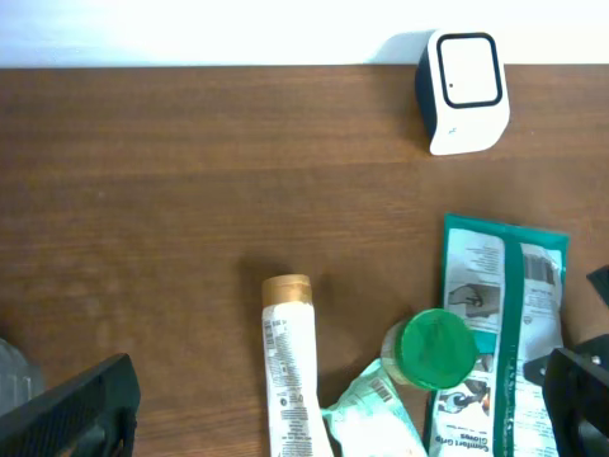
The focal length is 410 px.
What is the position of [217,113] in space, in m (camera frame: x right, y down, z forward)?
(-0.103, -0.138, 0.508)

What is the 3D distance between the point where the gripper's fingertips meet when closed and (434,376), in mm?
274

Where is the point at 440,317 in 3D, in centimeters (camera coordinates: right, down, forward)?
(11.8, 7.7, 34.6)

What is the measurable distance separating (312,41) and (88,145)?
0.287 m

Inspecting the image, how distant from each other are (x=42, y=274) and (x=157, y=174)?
150mm

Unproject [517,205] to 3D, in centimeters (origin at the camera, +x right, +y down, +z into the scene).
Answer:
(25.9, -2.9, 47.9)

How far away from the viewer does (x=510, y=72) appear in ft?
1.810

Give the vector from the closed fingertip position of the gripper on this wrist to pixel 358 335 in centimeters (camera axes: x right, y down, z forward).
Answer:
(4.8, 7.6, 32.5)

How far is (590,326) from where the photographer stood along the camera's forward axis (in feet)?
1.406

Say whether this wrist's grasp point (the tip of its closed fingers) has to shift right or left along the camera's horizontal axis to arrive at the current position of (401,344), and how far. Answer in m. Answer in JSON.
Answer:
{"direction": "right", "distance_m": 0.074}

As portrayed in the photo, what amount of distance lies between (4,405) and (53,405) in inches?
12.19

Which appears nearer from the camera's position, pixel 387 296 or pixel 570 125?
pixel 387 296

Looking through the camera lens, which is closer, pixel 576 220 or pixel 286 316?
pixel 286 316

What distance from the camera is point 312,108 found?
51.6cm

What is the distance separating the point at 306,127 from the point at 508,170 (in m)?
0.258

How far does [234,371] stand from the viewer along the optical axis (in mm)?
405

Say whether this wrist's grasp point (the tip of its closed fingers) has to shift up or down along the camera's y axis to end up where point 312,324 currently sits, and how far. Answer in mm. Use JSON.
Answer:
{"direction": "down", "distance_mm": 55}

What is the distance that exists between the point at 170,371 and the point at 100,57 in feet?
1.230

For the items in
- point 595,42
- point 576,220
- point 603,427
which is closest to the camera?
point 603,427

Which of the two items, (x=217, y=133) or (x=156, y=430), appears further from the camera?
(x=217, y=133)

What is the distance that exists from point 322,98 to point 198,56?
160 mm

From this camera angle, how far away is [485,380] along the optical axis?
0.396 m

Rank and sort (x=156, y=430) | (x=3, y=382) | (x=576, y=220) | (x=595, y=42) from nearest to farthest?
(x=3, y=382) → (x=156, y=430) → (x=576, y=220) → (x=595, y=42)

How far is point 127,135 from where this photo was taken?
19.38 inches

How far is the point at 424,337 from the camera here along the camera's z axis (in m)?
0.344

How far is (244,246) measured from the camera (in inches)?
17.70

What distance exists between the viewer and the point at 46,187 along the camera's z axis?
0.466m
